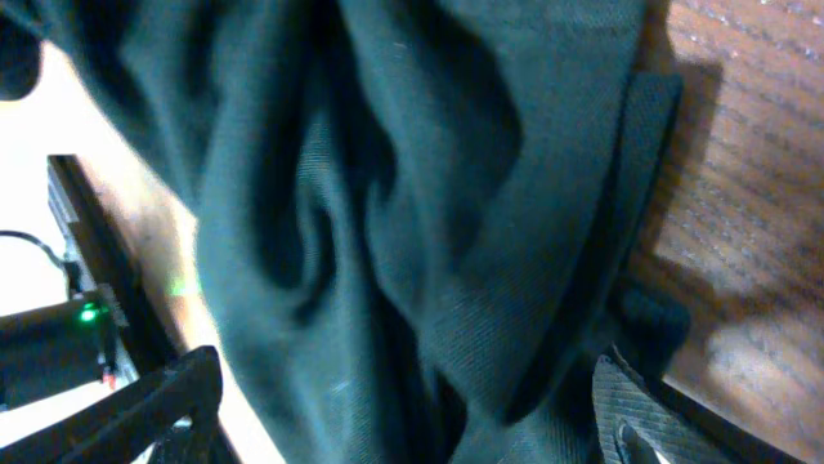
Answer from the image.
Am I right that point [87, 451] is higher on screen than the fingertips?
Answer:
no
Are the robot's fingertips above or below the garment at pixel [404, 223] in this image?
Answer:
below
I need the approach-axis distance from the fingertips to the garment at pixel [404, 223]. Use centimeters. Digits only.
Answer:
3.3
